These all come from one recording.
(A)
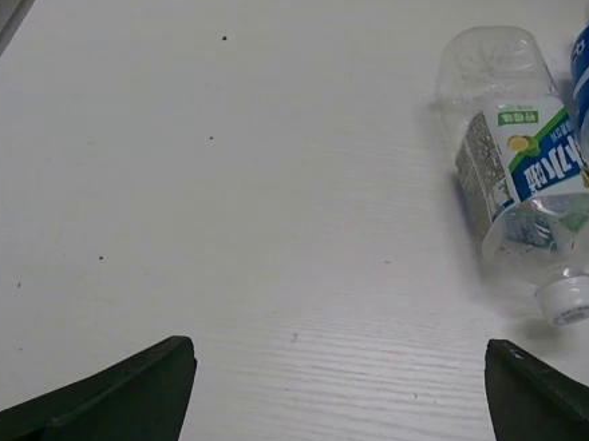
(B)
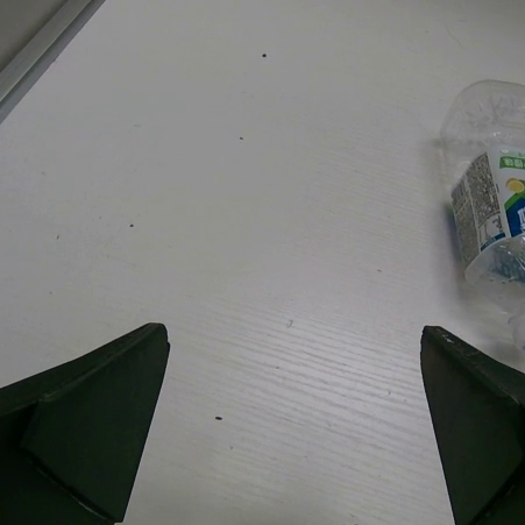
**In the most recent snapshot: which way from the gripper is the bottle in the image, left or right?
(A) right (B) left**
A

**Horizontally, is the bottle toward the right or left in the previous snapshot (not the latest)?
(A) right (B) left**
A

